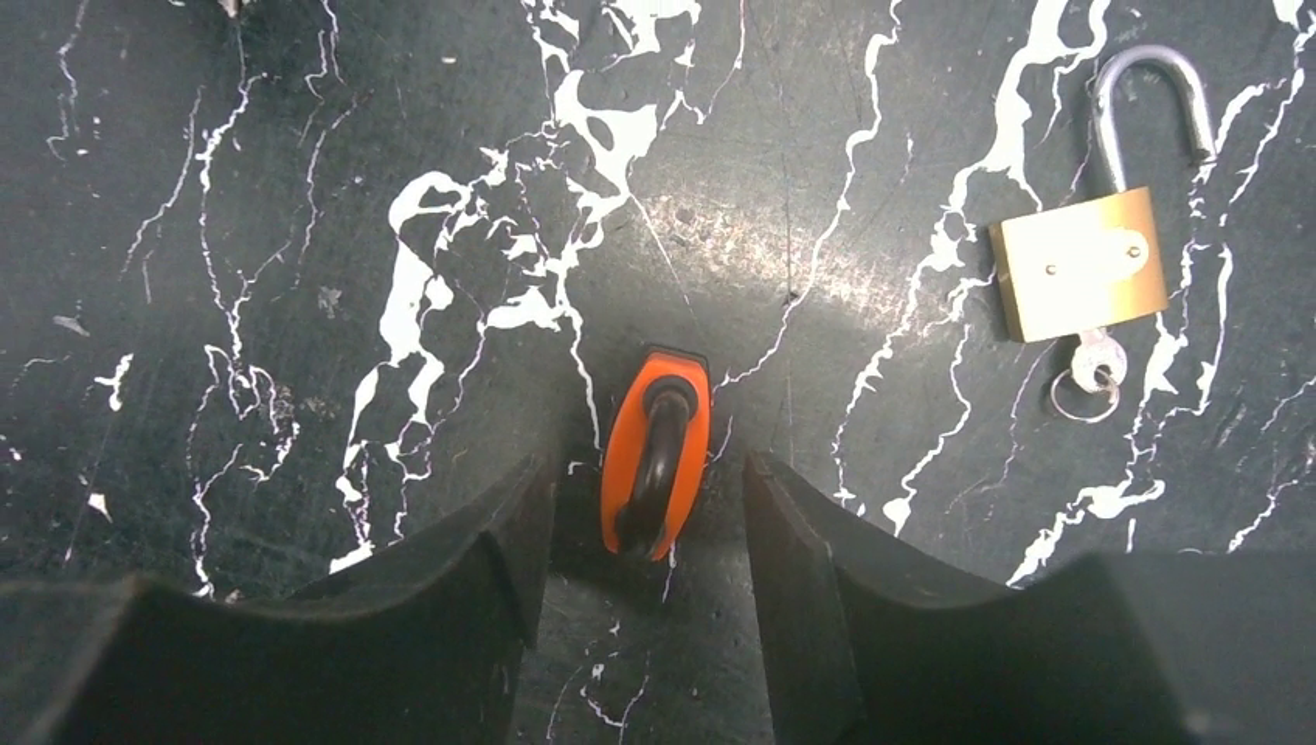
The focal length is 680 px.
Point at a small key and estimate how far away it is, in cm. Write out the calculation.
Location: (1099, 362)
Endpoints: (1090, 391), (1108, 335)
Size in pixels = √((1108 − 1090)² + (391 − 335)²) = 59 px
Real size ≈ 1.5 cm
Depth = focal length × real size ÷ size in pixels = 680 × 1.5 ÷ 59 = 17.3 cm
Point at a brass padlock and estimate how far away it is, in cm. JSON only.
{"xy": [1082, 277], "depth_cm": 16.2}
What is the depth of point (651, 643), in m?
0.185
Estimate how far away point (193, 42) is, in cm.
17.2
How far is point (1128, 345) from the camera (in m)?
0.175
